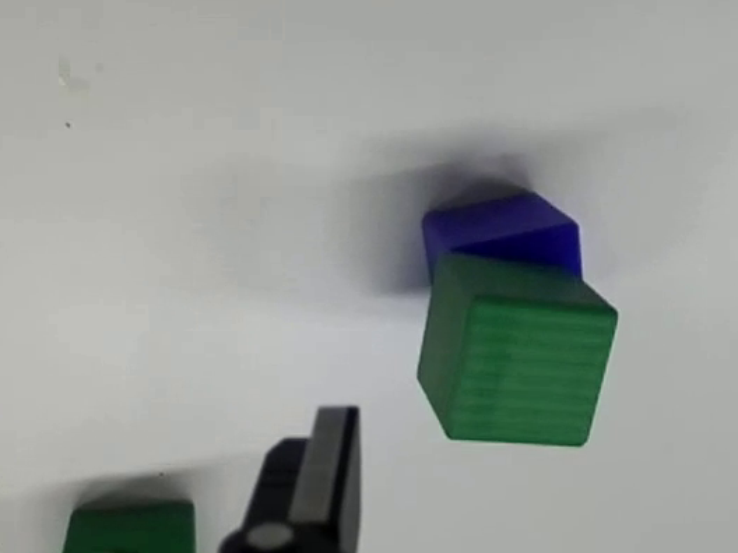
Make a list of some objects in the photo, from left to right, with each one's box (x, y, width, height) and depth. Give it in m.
green cube: [418, 254, 198, 191]; 0.315 m
blue cube: [422, 193, 161, 86]; 0.357 m

